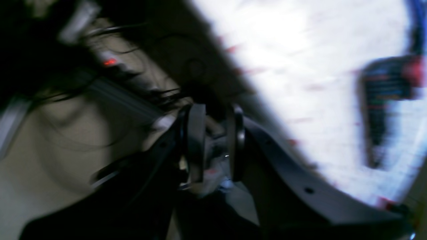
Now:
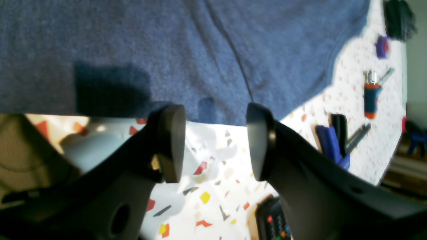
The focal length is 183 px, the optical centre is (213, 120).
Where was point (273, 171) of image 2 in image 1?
on the gripper
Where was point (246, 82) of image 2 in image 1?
out of view
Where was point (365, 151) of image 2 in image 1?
out of view
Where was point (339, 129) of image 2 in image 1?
out of view
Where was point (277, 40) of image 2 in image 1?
out of view
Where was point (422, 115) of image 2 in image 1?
out of view
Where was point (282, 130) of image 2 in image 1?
on the gripper
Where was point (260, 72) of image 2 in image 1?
out of view
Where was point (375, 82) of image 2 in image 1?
out of view
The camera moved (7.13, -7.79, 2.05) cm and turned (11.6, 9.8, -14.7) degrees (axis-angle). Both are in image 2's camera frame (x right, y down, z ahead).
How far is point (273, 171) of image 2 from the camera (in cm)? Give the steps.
In image 1: it moves with the camera, so can't triangulate
Depth by eye ≈ 8.7 cm
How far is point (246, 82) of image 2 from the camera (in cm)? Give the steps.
In image 1: out of view, so can't triangulate
Depth by eye ≈ 19.3 cm
